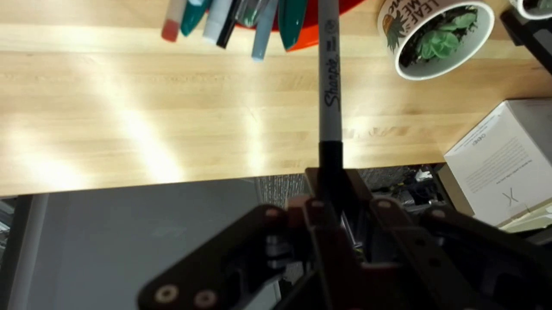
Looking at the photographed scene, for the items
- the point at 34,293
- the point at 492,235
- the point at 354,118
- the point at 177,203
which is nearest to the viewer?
the point at 492,235

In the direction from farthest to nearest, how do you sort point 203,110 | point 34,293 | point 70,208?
point 70,208 > point 34,293 > point 203,110

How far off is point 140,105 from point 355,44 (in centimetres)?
23.6

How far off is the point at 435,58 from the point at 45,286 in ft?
4.51

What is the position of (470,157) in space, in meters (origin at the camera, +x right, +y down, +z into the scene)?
(0.329, 0.004, 0.536)

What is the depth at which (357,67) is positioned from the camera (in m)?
0.35

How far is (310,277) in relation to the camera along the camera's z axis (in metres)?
0.09

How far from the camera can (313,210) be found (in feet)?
0.40

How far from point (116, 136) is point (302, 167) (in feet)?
0.94

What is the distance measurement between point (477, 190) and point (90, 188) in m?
0.61

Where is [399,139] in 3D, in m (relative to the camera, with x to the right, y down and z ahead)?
(0.201, -0.025, 0.514)

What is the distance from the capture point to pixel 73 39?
0.26 m

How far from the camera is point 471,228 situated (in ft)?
0.36

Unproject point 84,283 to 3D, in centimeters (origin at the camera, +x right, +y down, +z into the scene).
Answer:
(-72.2, 48.4, 119.2)

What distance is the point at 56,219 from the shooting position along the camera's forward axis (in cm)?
124.4

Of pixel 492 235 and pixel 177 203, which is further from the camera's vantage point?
pixel 177 203

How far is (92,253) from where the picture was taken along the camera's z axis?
1.26 meters

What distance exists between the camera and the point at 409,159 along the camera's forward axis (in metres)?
0.58

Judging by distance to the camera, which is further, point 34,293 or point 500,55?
point 34,293

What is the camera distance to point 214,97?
1.154 ft

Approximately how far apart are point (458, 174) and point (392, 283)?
0.56 m

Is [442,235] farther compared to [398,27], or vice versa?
[398,27]

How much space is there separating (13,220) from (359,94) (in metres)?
1.37
